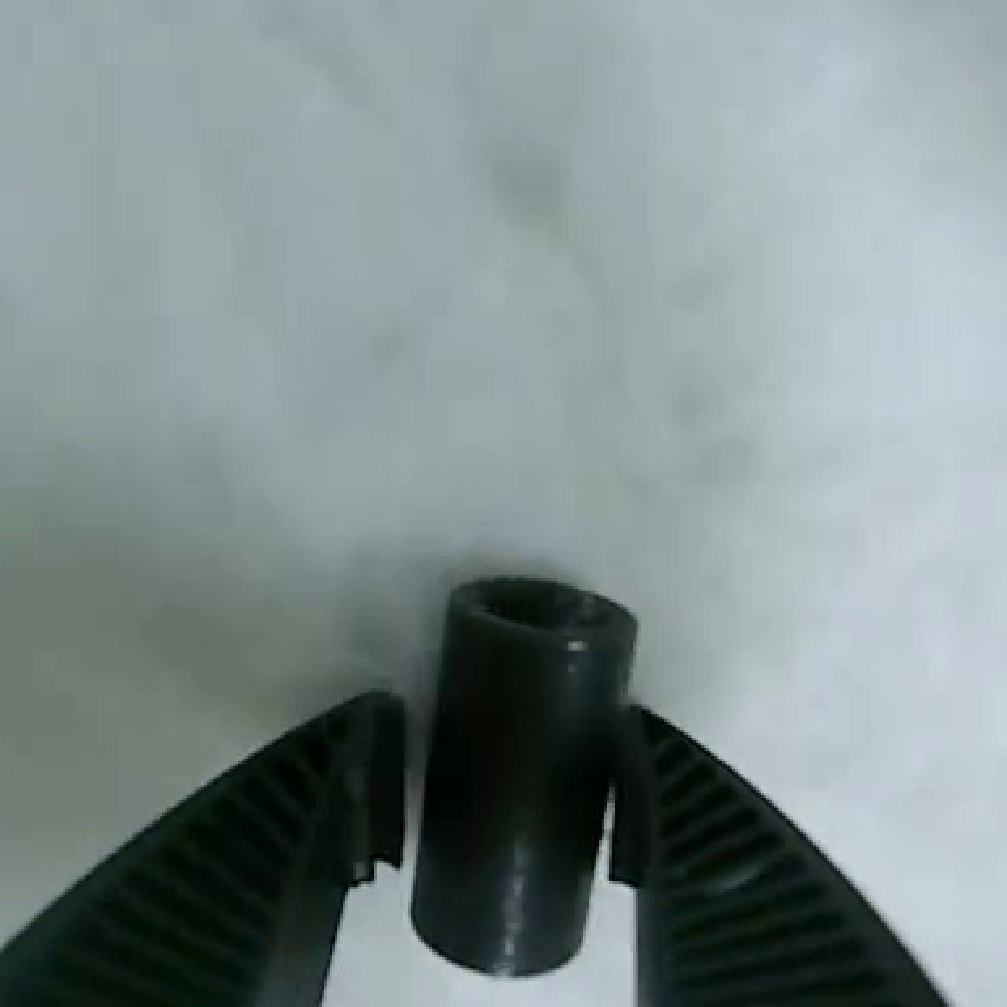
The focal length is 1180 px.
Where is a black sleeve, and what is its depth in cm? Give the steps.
Position in the image: (519, 772)
Endpoints: (496, 975), (547, 580)
Size in pixels = sqrt((547 - 496)^2 + (975 - 580)^2) = 398 px
Real size: about 4.1 cm
Depth = focal length * real size / size in pixels = 1180 * 4.1 / 398 = 12.2 cm
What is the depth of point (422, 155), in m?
0.105
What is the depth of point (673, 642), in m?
0.117
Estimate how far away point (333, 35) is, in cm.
10.3
